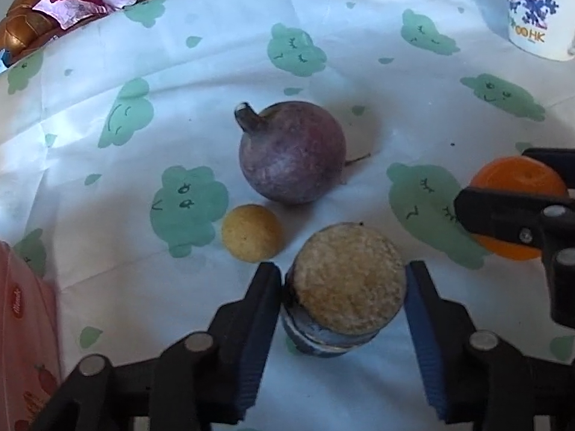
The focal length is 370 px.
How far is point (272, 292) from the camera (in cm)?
10.5
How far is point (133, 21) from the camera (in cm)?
26.6
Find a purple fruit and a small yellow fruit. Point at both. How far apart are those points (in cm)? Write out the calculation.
Purple fruit: pixel (292, 145), depth ≈ 15.6 cm
Small yellow fruit: pixel (253, 235), depth ≈ 14.8 cm
Offset in the image plane ≈ 4.1 cm
Depth offset = 15.6 − 14.8 = 0.8 cm
Straight-line distance = √(offset in the image plane² + depth offset²) = √(4.1² + 0.8²) = 4.2 cm
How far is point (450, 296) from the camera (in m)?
0.141
